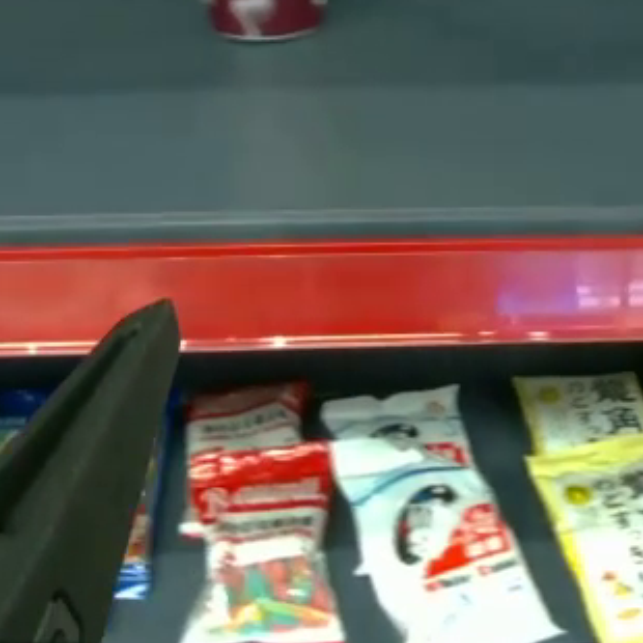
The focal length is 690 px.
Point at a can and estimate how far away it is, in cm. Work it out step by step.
Location: (266, 5)
Edge pixels: (208, 7), (324, 7)
Size in the image = 324 - 208 = 116 px
True size ≈ 5.8 cm
Depth = focal length · true size / size in the image = 690 · 5.8 / 116 = 34.5 cm
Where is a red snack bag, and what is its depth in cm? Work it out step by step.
Location: (262, 490)
Edge pixels: (259, 451), (262, 642)
Size in the image = √((262 - 259)² + (642 - 451)²) = 191 px
True size ≈ 14.9 cm
Depth = focal length · true size / size in the image = 690 · 14.9 / 191 = 53.8 cm
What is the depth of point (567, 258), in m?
0.236
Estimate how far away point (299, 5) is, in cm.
34.4
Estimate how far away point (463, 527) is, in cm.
51.8
